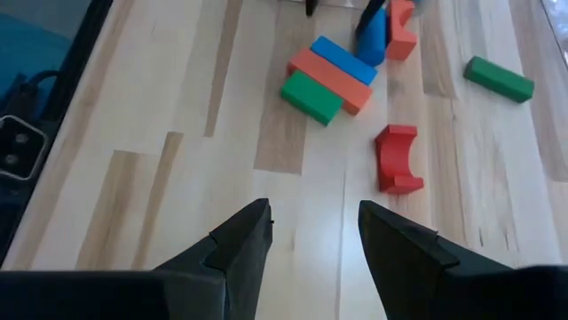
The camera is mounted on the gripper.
Q: The red arch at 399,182 is the destination. Which way should the orange bar at 312,65 be pushed: left or right?
A: right
Q: Which way across the photo must the orange bar at 312,65 be dragged so that it reaches the green bar at 484,72? Answer right or left.
A: right
Q: In the camera frame, which vertical direction should the end effector take to avoid the green bar at 484,72: down or up?
A: down
